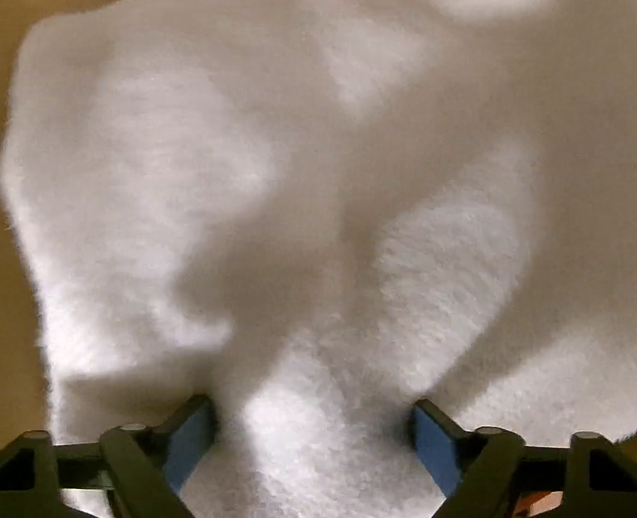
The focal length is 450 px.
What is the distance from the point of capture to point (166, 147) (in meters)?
0.121

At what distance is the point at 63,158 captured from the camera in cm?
12.1

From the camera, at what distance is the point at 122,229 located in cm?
11.8

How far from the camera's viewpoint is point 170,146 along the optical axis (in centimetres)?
12.1

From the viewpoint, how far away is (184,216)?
0.118m

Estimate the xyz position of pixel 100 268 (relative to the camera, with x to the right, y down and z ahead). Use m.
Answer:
(-0.061, 0.002, 0.117)

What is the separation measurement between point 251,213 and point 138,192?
0.034 metres

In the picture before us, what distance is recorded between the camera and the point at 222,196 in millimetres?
120

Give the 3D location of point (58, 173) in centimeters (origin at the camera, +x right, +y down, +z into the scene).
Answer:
(-7.9, -2.8, 12.0)

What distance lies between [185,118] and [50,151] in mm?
46

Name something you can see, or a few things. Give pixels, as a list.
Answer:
- fluffy white cloth [309,174]

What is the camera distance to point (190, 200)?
0.119m

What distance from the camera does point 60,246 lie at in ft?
0.388
